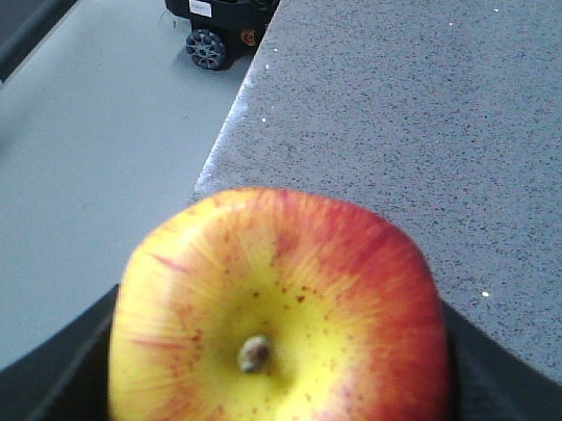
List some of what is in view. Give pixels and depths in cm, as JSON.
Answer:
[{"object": "apple", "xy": [278, 327], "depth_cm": 9.3}]

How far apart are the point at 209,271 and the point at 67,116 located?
1.863 metres

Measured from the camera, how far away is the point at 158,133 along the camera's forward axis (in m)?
1.724

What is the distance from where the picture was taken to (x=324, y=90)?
56.5cm

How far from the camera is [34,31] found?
2012 mm

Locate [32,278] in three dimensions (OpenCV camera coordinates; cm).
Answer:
(-67.1, 18.3, 139.7)

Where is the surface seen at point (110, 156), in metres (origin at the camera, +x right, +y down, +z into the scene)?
(-0.554, -0.177, 1.664)

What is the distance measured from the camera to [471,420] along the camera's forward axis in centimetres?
8.3

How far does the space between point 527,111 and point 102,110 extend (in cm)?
155.3

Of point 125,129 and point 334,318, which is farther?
point 125,129

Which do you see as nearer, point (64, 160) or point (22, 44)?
point (64, 160)

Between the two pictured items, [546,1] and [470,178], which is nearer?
[470,178]

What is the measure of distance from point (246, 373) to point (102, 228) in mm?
1495

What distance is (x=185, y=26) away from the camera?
6.849ft

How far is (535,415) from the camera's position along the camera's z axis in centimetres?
7.2

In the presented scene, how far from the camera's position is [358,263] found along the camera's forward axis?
0.094 meters

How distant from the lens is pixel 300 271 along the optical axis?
93 millimetres

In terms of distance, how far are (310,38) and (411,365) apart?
1.921 ft
